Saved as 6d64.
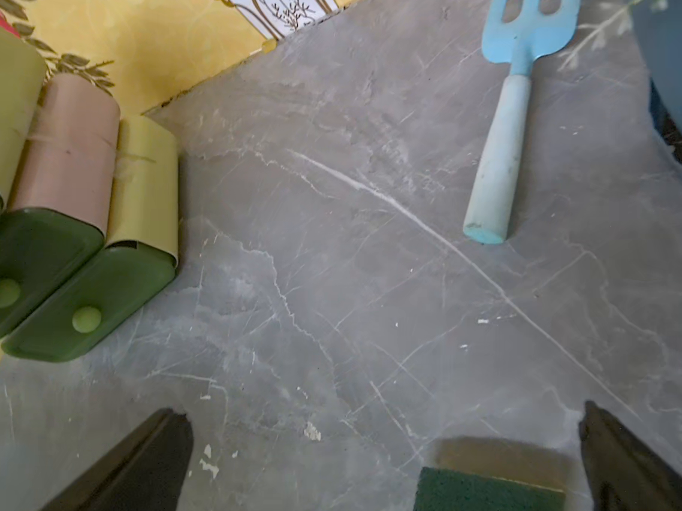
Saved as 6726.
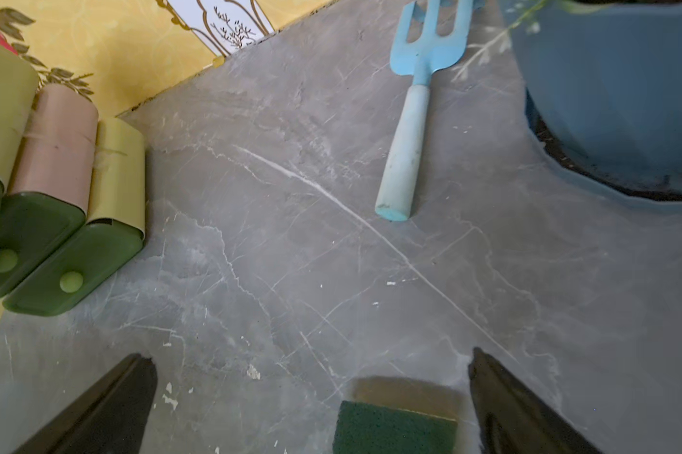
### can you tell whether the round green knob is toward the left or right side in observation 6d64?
Left.

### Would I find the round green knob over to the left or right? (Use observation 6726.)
Left.

